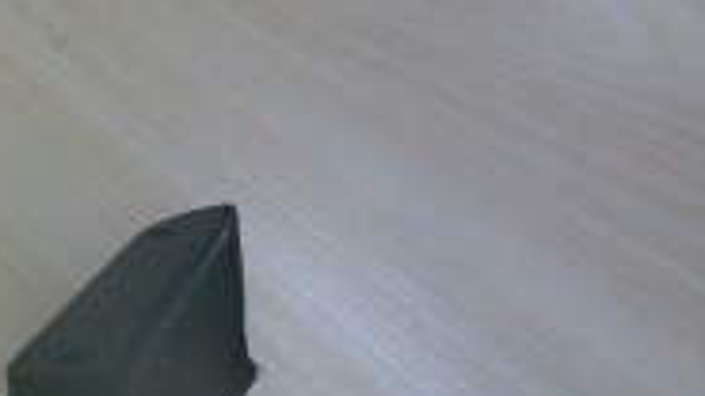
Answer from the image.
the depth at the spot at (379, 253) (cm)?

~17.6 cm

In this picture, how far from the camera is the spot at (642, 367) (cm)?

~14.5 cm

Camera distance of the spot at (466, 371) (cm)?

~15.4 cm

